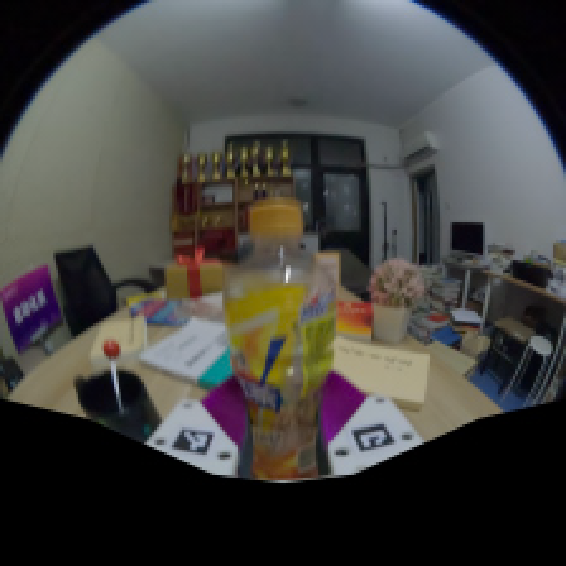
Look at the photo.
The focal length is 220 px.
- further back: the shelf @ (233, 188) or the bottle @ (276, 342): the shelf
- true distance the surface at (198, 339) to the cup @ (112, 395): 0.24 m
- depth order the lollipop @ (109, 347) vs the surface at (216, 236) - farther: the surface at (216, 236)
